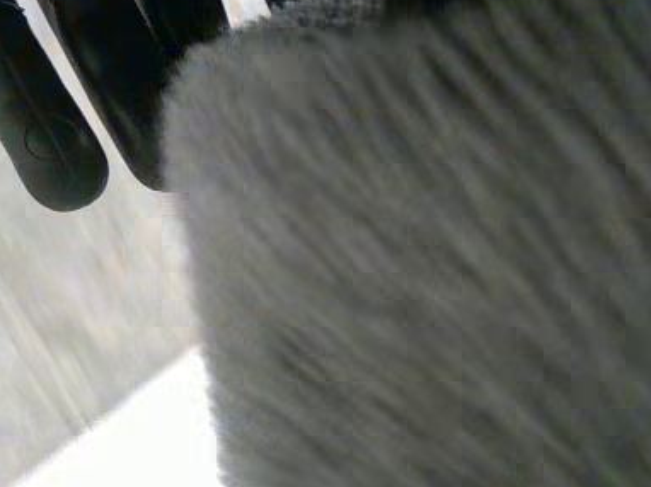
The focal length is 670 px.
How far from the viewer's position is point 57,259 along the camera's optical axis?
652 mm

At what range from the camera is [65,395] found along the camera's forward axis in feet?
2.15

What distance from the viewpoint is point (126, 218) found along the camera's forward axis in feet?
2.29

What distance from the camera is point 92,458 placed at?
0.61 m

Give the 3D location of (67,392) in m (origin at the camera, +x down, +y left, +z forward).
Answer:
(0.150, 0.259, 0.657)

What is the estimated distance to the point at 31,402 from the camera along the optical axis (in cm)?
63.6

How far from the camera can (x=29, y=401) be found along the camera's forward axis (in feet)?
2.08

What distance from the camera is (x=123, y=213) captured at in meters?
0.69

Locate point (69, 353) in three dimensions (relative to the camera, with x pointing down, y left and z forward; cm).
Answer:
(11.2, 25.9, 65.8)

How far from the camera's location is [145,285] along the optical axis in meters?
0.71

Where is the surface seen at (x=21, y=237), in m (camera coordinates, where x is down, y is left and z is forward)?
(-0.005, 0.300, 0.632)

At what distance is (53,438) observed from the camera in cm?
64.8
